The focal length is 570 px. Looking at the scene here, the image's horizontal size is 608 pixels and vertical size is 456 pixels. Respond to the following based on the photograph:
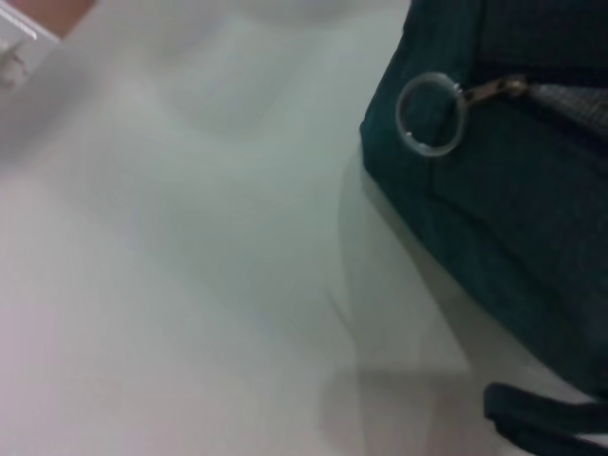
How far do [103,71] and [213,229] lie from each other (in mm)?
95

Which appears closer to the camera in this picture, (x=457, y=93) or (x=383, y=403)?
(x=457, y=93)

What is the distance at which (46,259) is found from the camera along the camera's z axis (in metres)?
0.26

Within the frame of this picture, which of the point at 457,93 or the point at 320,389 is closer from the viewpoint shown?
the point at 457,93

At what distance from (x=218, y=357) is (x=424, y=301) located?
0.12 meters

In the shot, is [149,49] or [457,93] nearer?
[457,93]

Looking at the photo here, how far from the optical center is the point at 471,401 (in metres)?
0.31

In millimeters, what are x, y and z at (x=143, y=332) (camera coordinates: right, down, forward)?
(-77, 47, 268)

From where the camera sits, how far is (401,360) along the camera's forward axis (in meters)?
0.30

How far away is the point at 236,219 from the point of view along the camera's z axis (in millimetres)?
294

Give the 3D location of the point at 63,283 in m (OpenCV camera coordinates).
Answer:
(-0.112, 0.024, 0.263)

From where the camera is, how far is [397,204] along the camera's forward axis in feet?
1.00

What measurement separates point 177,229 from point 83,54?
9.8 cm

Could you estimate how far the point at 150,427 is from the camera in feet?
0.86

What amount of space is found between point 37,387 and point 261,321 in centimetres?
10.3

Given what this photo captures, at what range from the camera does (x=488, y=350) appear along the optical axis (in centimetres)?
32.1

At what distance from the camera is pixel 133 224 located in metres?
0.28

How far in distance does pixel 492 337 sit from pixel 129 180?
8.34 inches

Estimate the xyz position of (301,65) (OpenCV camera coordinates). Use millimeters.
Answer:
(-5, -92, 319)

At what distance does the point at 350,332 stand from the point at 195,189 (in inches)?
4.27

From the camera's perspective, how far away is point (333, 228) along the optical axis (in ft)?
1.01
